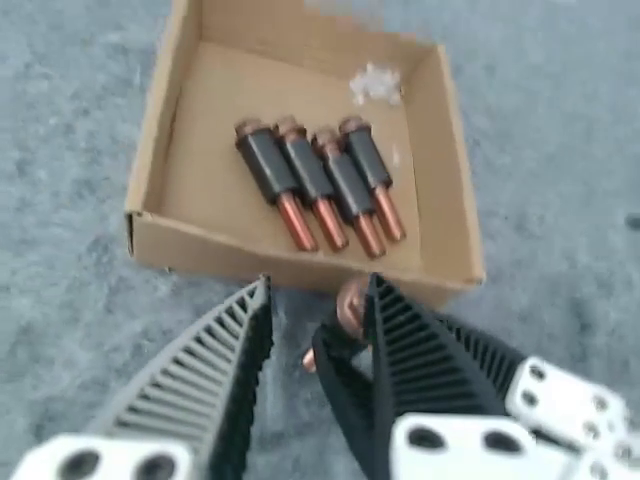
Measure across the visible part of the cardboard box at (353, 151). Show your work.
Physical size ≈ 16.0 cm
Opposite edges: (144, 122), (468, 167)
Size in the image = √((468 - 144)² + (167 - 122)²) = 327 px
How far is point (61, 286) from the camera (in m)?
0.184
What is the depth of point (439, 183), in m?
0.250
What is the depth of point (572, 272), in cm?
28.4
